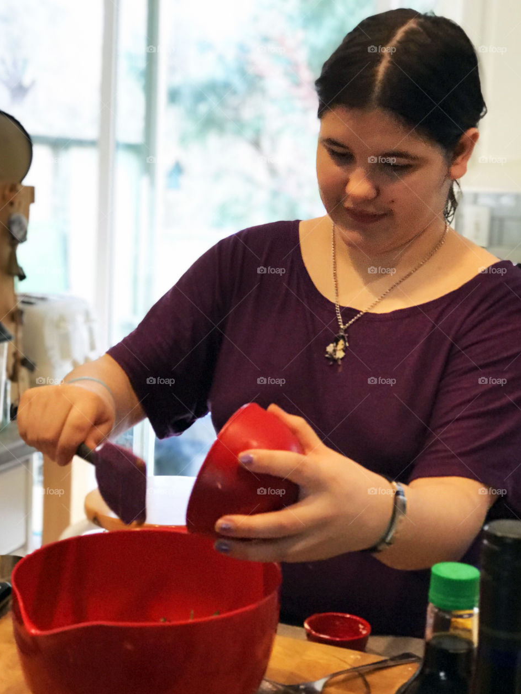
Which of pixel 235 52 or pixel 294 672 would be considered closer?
pixel 294 672

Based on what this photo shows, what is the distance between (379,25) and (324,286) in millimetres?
348

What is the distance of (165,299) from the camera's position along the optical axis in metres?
1.09

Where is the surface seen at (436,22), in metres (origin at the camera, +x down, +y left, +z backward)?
(-0.40, -0.21, -0.91)

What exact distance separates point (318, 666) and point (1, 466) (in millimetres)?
1310

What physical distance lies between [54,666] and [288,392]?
555 mm

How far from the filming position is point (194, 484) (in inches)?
22.8

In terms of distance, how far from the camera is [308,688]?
2.05ft

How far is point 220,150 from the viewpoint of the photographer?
9.37 feet

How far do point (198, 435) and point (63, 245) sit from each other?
3.03ft

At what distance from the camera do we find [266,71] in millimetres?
2799

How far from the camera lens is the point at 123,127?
112 inches

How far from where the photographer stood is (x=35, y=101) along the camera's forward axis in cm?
275

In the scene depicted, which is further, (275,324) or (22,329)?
(22,329)

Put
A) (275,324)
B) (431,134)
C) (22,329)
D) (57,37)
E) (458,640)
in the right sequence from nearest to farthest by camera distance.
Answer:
(458,640) < (431,134) < (275,324) < (22,329) < (57,37)

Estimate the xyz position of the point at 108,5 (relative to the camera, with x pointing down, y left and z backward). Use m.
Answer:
(-1.25, 0.55, -2.72)

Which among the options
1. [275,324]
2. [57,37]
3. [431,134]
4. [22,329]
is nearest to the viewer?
[431,134]

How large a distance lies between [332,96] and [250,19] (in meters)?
2.07

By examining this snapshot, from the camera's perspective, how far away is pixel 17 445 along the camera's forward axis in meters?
1.81

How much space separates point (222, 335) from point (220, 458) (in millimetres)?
537

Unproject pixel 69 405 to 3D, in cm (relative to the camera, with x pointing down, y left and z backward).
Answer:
(7, 21, -83)

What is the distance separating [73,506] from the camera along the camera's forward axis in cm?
224

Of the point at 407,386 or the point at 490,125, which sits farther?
the point at 490,125
